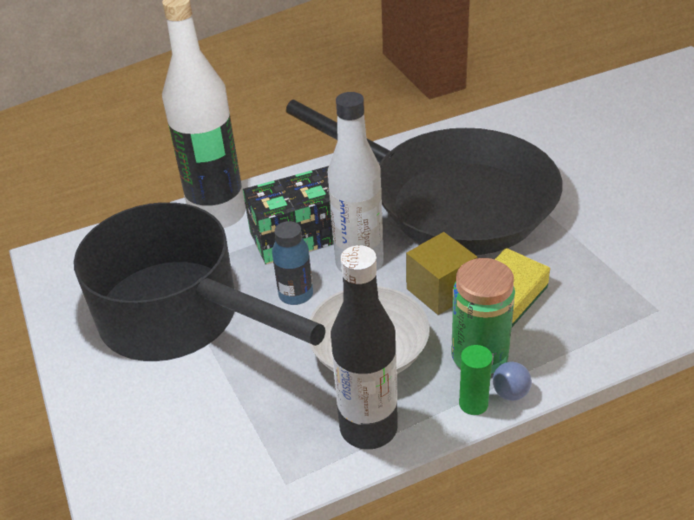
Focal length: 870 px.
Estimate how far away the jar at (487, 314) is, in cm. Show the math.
Physical size ≈ 5.9 cm
Edge pixels: (453, 312), (511, 317)
Apparent size = sqrt((511 - 453)^2 + (317 - 312)^2) = 58 px
Depth = focal length * physical size / apparent size = 870 * 5.9 / 58 = 88.5 cm
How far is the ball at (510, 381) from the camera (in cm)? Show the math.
Physical size ≈ 3.8 cm
Edge pixels: (493, 381), (531, 381)
Apparent size = 531 - 493 = 38 px
Depth = focal length * physical size / apparent size = 870 * 3.8 / 38 = 87.0 cm
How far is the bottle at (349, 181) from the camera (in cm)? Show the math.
Physical size ≈ 5.8 cm
Edge pixels: (329, 182), (380, 180)
Apparent size = sqrt((380 - 329)^2 + (182 - 180)^2) = 51 px
Depth = focal length * physical size / apparent size = 870 * 5.8 / 51 = 98.9 cm
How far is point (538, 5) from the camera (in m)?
3.493
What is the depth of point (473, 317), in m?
0.875
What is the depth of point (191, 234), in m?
1.059
